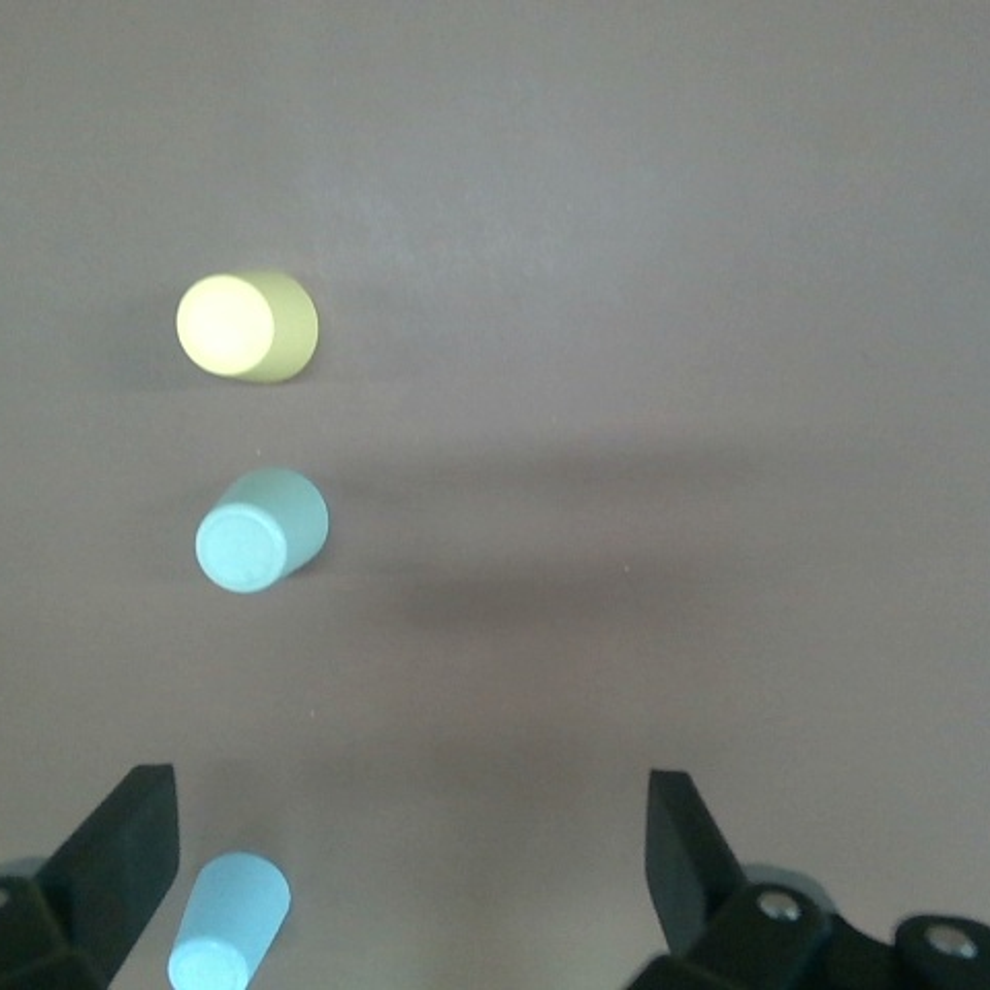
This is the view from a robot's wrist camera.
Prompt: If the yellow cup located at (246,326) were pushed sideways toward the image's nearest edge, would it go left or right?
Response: left

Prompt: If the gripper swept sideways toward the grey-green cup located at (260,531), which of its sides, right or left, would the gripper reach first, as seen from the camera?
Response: right

